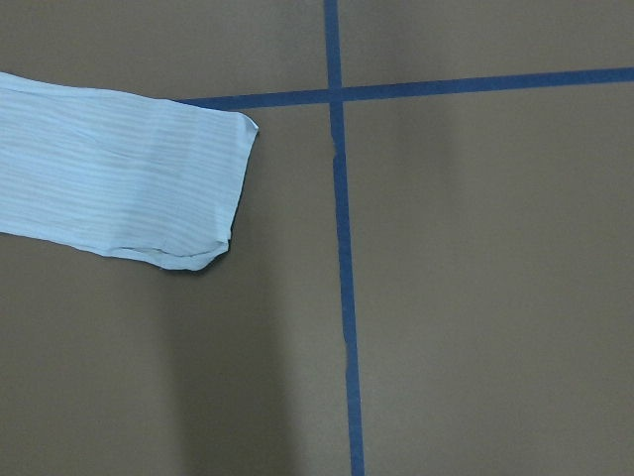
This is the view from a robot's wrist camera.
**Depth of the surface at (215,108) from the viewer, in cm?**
approximately 34.3 centimetres

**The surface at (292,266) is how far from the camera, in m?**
approximately 0.345 metres

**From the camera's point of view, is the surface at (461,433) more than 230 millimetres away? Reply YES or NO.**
YES

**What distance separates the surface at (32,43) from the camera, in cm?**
approximately 34.6 centimetres

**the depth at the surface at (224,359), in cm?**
approximately 35.0 centimetres

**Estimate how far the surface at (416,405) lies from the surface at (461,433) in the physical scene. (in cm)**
approximately 4.0 centimetres

